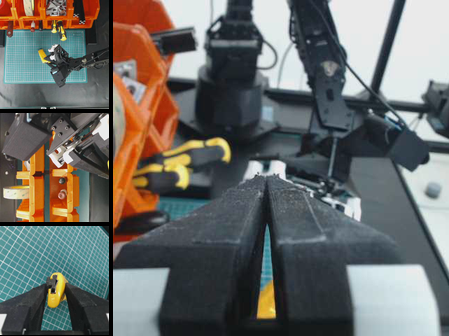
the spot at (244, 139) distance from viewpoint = 733 millimetres
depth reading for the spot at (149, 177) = 415 millimetres
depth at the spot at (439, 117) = 879 millimetres
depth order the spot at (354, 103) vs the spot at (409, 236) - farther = The spot at (354, 103)
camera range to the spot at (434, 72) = 1893 millimetres
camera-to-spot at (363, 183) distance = 720 millimetres
